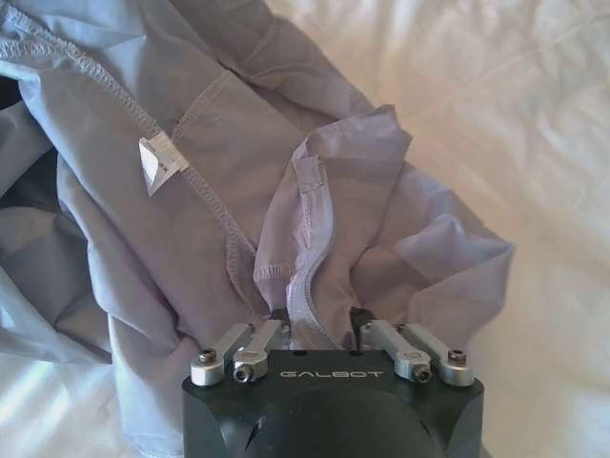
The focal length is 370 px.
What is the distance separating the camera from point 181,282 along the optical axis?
0.22m

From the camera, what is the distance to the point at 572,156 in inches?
16.41

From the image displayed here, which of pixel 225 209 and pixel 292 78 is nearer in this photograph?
pixel 225 209

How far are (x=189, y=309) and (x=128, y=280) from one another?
0.04 m

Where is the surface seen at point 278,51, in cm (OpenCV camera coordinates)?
(-2.0, -16.3, 33.8)

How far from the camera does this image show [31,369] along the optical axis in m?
0.21

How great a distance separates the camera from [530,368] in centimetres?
26.8

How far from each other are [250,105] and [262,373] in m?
0.21

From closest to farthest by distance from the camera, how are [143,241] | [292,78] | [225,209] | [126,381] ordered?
[126,381] < [143,241] < [225,209] < [292,78]

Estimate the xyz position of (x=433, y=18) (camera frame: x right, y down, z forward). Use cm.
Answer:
(17.8, -28.5, 49.9)

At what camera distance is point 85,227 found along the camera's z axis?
0.637 ft

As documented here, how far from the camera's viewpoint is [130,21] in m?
0.23

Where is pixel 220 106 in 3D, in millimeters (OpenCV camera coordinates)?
(-57, -89, 266)

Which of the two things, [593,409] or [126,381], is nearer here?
[126,381]

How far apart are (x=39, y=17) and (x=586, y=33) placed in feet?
2.39

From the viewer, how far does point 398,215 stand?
307mm

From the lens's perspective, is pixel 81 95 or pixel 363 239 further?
pixel 363 239

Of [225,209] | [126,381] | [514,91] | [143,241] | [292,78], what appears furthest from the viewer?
[514,91]

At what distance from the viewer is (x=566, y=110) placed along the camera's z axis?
1.498 ft

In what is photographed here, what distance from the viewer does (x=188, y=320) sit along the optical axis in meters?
0.21

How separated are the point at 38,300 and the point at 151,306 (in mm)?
62

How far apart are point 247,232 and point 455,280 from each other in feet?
0.44

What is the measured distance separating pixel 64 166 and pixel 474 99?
16.47 inches
